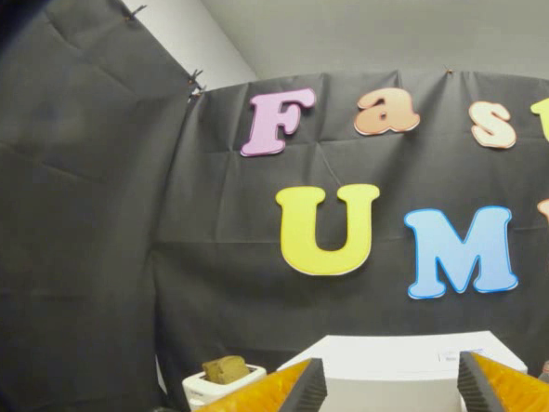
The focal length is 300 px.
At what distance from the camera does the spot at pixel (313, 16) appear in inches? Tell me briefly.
Maybe 84.2 inches.
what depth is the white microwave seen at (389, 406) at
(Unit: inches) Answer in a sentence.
Its depth is about 14.3 inches.
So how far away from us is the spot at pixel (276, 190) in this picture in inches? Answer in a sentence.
It's about 43.2 inches away.
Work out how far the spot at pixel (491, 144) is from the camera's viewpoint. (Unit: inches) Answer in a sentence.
That's 33.9 inches.
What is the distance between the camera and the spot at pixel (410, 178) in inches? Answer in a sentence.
The depth is 37.3 inches.
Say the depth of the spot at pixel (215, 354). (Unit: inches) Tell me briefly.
Approximately 36.9 inches.
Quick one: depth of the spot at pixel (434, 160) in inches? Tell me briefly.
Estimated at 36.7 inches.
